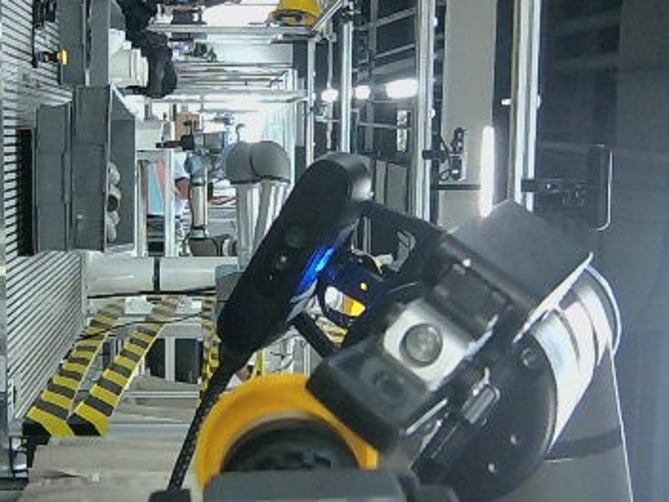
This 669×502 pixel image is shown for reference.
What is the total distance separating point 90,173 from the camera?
2.056m

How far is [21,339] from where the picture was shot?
75.76 inches

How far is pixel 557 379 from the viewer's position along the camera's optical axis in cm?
27.9

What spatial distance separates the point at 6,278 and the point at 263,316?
1.598m

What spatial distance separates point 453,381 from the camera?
22.7 centimetres

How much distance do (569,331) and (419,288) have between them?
0.090 m

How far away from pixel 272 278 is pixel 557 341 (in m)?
0.102

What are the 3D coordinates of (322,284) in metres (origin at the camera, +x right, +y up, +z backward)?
(-0.005, -0.012, -0.330)

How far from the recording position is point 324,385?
201 millimetres

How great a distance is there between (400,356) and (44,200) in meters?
1.954

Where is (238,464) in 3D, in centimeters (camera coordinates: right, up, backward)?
(-1.8, -3.9, -16.3)

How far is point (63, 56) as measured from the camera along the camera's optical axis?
7.066ft

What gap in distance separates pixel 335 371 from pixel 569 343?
5.27 inches

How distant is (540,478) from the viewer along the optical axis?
39.9 centimetres

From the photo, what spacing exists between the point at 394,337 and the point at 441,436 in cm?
3.7

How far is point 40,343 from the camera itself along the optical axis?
84.21 inches

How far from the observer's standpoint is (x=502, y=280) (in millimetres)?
244

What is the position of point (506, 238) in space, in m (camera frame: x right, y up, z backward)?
(0.049, 0.004, -0.260)
